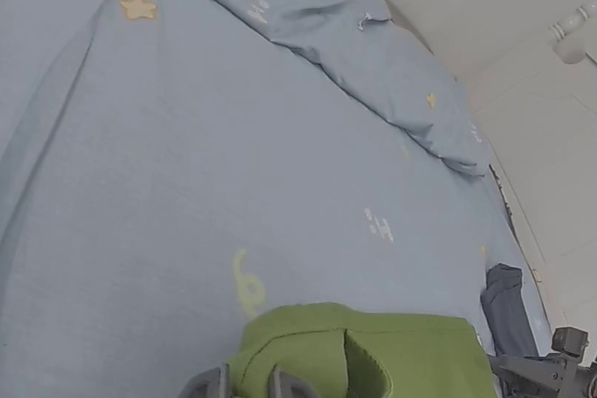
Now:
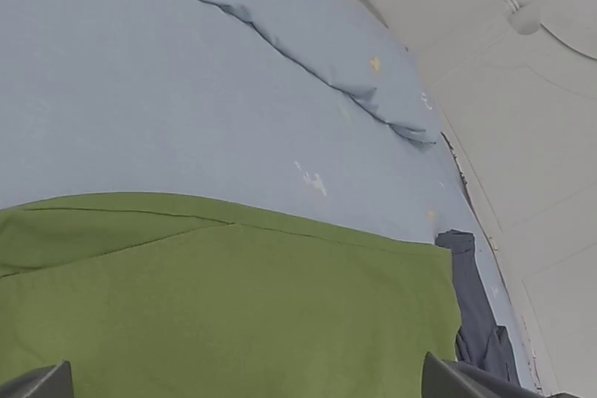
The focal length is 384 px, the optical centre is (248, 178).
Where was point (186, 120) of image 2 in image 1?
[276, 172]
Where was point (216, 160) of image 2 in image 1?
[303, 211]
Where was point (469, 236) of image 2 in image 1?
[516, 272]
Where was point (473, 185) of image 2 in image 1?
[517, 215]
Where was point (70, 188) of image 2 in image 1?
[185, 249]
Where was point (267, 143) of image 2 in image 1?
[343, 190]
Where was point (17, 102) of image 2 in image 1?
[130, 163]
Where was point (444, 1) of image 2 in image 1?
[488, 27]
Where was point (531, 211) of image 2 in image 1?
[575, 243]
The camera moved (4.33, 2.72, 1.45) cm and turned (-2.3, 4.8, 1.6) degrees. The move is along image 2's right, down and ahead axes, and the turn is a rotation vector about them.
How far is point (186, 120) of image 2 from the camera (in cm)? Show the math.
Same point in image 1: (276, 172)
Lens distortion: small
Without the rotation = (276, 172) rotated by (2.3, -4.8, -1.6) degrees = (243, 156)
Parallax in x = 243 - 186 = 57 px
Pixels from centre = 243 - 248 = -5 px
Depth = (focal length * move right - pixels from centre * move ahead) / parallax = (384 * 4.33 - (-5) * 1.45) / 57 = (1662.72 - (-7.25)) / 57 = 1669.97 / 57 = 29.3 cm
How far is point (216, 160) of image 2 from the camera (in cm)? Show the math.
Same point in image 1: (303, 211)
Lens distortion: small
Without the rotation = (303, 211) rotated by (2.3, -4.8, -1.6) degrees = (271, 194)
Parallax in x = 271 - 216 = 55 px
Pixels from centre = 271 - 248 = 23 px
Depth = (focal length * move right - pixels from centre * move ahead) / parallax = (384 * 4.33 - 23 * 1.45) / 55 = (1662.72 - 33.35) / 55 = 1629.37 / 55 = 29.6 cm
